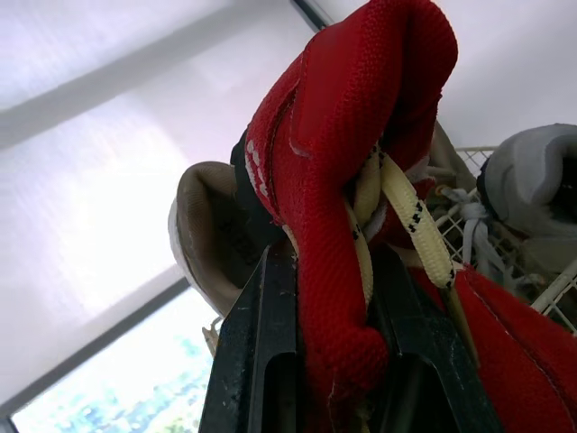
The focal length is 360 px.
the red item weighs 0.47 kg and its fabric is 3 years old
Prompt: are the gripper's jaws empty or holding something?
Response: they're holding something made of red fabric.

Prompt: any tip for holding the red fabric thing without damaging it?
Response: grip gently, don't snag the laces

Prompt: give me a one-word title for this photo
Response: footwear

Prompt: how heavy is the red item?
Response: 0.47 kg

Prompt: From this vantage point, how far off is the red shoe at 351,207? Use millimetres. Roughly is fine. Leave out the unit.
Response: 71

